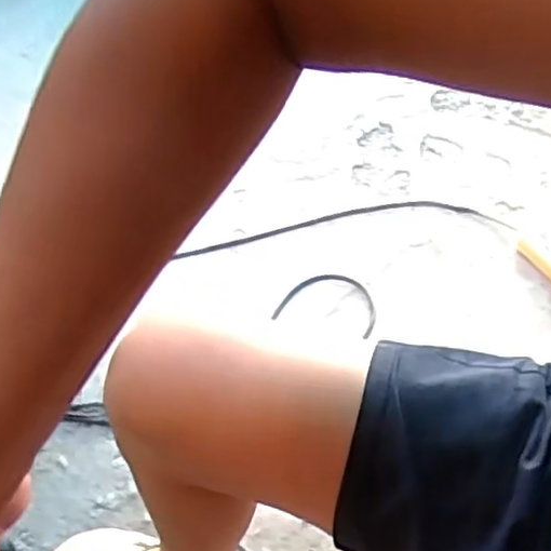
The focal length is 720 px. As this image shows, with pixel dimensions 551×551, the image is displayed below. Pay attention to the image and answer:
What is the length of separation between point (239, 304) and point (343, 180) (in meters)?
0.364

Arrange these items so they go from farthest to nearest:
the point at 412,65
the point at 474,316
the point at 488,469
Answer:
the point at 474,316
the point at 488,469
the point at 412,65

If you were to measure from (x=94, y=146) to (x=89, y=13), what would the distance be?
0.041 meters

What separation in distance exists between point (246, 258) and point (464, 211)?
1.353 feet

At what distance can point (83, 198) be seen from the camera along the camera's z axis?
247 mm

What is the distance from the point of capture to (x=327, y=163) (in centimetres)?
138.2

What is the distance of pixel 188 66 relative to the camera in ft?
0.810

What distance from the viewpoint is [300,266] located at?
116.8 cm

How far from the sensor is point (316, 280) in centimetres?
115.6

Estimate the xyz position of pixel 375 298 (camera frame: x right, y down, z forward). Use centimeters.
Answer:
(16.0, 3.7, 115.0)

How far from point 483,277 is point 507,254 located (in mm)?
69

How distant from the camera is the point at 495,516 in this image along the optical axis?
1.492ft

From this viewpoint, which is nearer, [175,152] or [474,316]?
[175,152]

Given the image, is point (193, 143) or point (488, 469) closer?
point (193, 143)

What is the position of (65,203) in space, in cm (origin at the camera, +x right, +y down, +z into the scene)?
(-6.9, -2.4, 24.7)

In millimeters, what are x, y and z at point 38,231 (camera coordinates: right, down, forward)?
(-78, -14, 246)

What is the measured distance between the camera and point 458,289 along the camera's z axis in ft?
3.813

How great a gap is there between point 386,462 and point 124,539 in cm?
49.1

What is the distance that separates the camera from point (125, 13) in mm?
238

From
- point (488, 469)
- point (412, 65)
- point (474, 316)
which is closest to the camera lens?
point (412, 65)

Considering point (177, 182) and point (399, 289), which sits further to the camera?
point (399, 289)

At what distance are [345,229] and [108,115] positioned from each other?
1008mm

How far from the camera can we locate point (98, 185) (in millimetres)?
248
